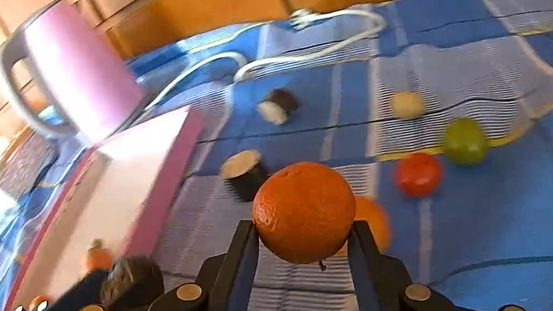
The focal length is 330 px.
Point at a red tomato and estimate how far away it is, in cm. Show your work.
Pixel: (418, 173)
Opposite edges: (410, 197), (425, 153)
Apparent size = sqrt((425 - 410)^2 + (197 - 153)^2) = 46 px
Physical size: about 2.9 cm
Depth = focal length * physical size / apparent size = 330 * 2.9 / 46 = 20.8 cm
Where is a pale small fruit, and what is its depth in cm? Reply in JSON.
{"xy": [408, 103], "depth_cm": 25.7}
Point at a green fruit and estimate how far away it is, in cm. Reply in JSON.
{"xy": [464, 140], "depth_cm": 19.5}
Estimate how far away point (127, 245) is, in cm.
21.0
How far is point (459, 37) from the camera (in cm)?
32.4
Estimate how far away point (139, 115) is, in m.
0.48
